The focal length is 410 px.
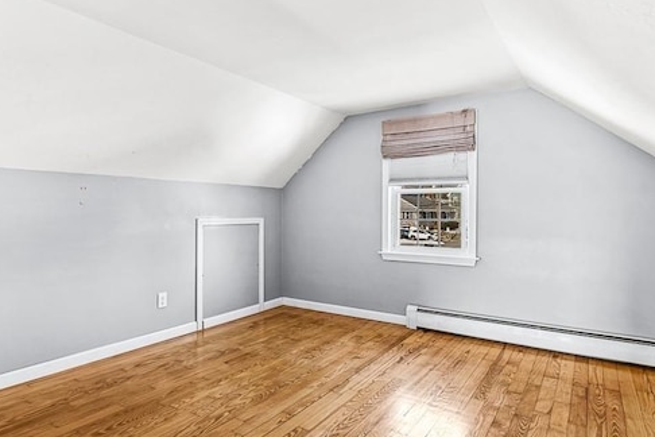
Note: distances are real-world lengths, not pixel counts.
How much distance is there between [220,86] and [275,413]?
2284 millimetres

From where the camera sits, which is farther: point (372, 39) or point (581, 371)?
point (581, 371)

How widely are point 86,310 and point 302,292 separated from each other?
234cm

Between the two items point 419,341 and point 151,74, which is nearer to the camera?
point 151,74

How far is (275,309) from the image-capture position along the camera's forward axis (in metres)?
4.91

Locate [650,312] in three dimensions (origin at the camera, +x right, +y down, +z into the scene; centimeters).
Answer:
(245, 71, 308)

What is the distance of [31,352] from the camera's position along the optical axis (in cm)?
292

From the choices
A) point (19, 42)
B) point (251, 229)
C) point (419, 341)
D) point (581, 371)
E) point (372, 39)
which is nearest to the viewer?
point (19, 42)

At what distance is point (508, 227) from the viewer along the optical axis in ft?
12.0

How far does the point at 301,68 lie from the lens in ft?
9.83

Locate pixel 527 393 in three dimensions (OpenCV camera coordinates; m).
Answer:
(1.30, 1.13, 2.64)

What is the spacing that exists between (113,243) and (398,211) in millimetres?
2675

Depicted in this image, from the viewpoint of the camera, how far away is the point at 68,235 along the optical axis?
10.2 ft

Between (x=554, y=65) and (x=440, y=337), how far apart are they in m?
2.47

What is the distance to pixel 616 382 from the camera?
2.78 m

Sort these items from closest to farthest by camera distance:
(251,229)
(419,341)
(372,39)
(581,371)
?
(372,39)
(581,371)
(419,341)
(251,229)

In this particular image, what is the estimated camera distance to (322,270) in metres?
4.79

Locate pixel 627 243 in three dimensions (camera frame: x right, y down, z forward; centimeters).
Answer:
(233, 19, 315)

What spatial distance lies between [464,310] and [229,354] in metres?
2.16

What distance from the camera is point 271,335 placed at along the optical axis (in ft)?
12.9

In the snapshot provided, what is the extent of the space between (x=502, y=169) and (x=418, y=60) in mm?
1416

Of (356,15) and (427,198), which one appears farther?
(427,198)

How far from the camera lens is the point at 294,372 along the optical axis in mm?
3018
